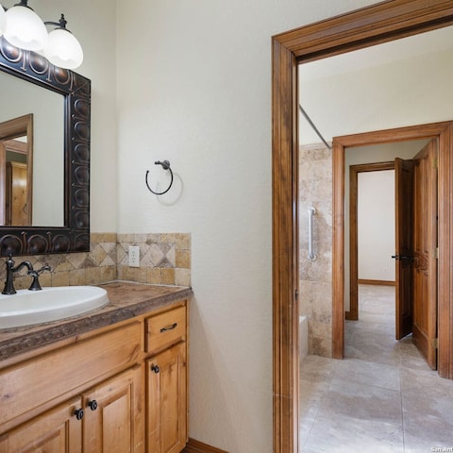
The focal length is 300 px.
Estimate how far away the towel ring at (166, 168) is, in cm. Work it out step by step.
Opposite edges: (159, 160), (159, 196)
True size ≈ 19.6 cm
Size in the image = 196 - 160 = 36 px
Depth = focal length × true size / size in the image = 300 × 19.6 / 36 = 163.3 cm
